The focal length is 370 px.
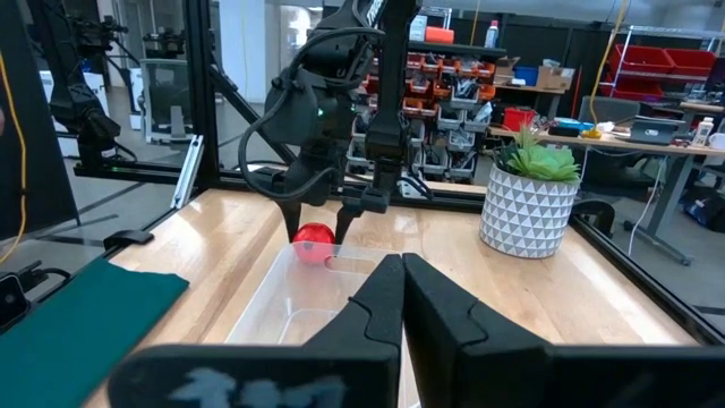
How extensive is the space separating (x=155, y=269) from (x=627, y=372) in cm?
52.7

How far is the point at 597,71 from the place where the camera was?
3.611 metres

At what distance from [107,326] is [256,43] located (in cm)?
509.9

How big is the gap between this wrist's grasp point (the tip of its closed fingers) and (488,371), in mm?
62

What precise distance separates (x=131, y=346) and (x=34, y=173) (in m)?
2.397

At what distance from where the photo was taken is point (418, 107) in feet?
7.254

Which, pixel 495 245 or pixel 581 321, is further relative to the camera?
pixel 495 245

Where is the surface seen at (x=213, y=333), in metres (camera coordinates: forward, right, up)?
(0.370, -0.153, -0.128)

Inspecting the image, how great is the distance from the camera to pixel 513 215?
0.562 m

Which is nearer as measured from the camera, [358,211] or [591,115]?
[358,211]

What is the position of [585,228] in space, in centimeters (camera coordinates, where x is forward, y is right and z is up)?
(67.8, 40.9, -4.0)

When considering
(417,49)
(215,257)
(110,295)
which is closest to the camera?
(110,295)

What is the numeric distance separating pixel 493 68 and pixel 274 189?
80.69 inches

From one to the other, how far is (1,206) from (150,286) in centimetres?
225.4

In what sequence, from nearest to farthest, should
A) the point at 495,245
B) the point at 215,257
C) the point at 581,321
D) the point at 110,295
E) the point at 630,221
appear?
the point at 110,295
the point at 581,321
the point at 215,257
the point at 495,245
the point at 630,221

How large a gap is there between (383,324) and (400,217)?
0.635 m

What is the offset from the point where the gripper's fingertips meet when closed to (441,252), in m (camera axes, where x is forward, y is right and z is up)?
(0.467, 0.109, -0.052)

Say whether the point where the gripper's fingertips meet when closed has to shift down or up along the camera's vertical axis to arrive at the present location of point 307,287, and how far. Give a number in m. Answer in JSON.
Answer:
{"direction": "down", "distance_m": 0.080}

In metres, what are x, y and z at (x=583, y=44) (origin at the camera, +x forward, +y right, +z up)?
(3.564, 2.146, 1.585)

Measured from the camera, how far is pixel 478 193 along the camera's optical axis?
0.807 m

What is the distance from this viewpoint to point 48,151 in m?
2.107

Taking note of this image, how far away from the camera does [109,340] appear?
337mm

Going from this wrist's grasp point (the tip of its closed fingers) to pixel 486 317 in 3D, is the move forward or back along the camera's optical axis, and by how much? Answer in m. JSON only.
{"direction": "back", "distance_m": 0.043}

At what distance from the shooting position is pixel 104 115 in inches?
28.76

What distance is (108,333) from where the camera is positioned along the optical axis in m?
0.343

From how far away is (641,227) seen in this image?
9.457 feet

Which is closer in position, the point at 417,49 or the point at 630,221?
the point at 417,49
